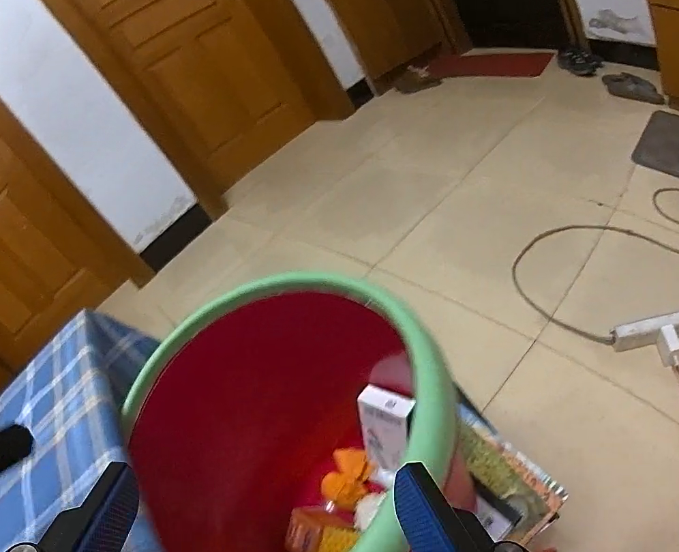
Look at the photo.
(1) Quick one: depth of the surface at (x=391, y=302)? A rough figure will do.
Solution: 23 cm.
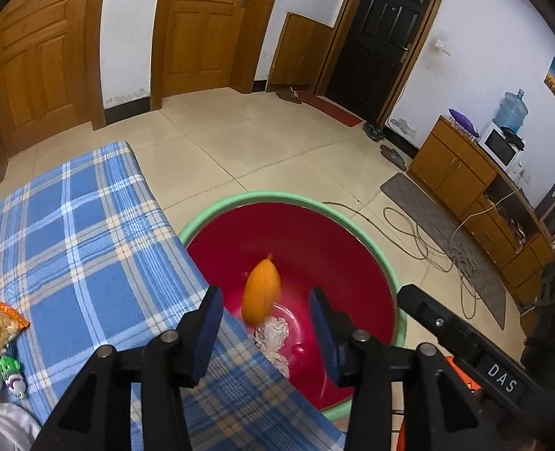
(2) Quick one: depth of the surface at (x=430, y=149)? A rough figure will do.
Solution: 140 cm.
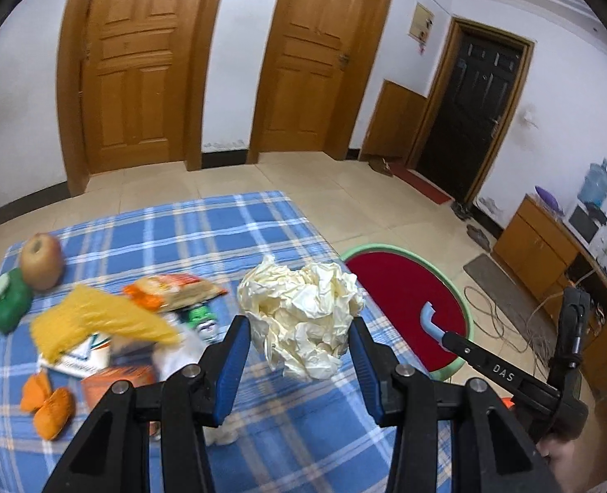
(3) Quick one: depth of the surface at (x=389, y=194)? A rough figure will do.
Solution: 197 cm.
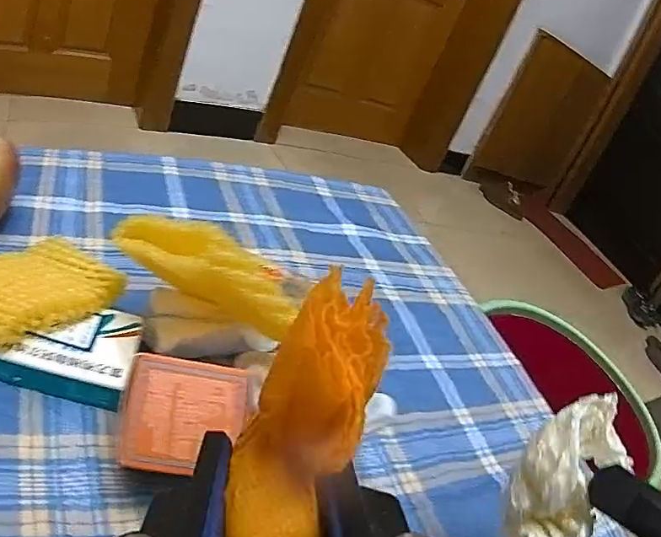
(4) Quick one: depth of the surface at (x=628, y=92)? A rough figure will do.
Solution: 252 cm.
